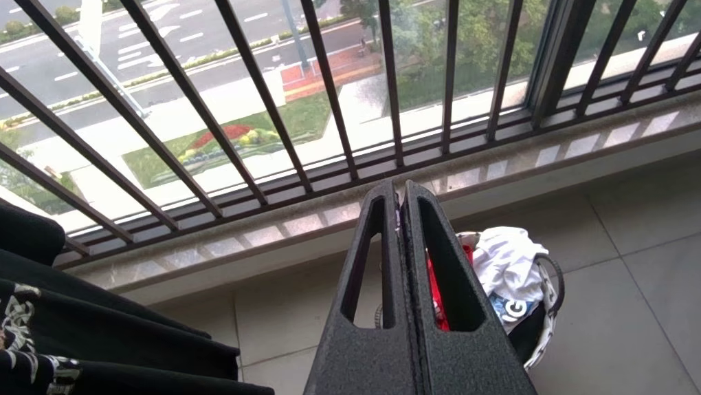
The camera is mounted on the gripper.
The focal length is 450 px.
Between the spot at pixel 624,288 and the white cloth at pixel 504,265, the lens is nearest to the white cloth at pixel 504,265.
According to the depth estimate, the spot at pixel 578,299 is 1.36 meters from the camera.
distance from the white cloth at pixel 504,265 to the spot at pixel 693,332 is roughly 0.73 meters
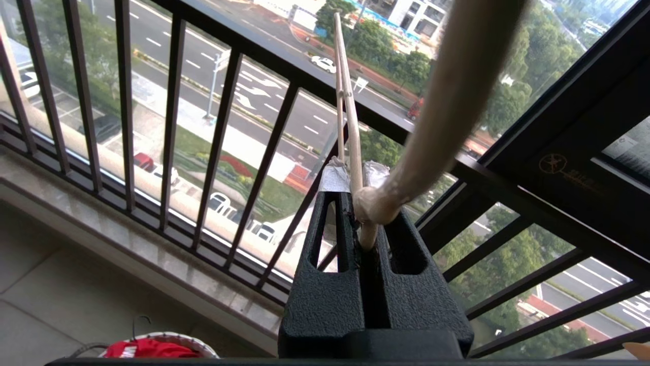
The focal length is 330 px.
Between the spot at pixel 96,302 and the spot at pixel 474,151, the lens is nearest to the spot at pixel 474,151.
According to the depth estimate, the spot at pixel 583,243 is 0.59 meters from the camera.
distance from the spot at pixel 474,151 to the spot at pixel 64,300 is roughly 1.43 meters
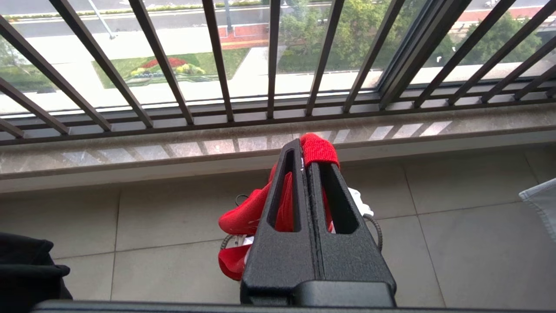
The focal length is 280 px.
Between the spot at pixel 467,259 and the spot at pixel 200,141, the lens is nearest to the spot at pixel 200,141.
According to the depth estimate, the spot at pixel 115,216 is 1.15 meters from the camera.
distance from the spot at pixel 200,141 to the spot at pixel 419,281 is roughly 1.04 meters
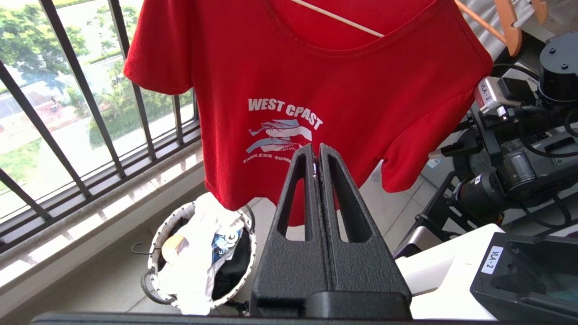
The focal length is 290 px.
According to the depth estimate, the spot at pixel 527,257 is 0.32 meters from the camera.
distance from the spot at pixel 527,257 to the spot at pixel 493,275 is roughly 0.05 meters
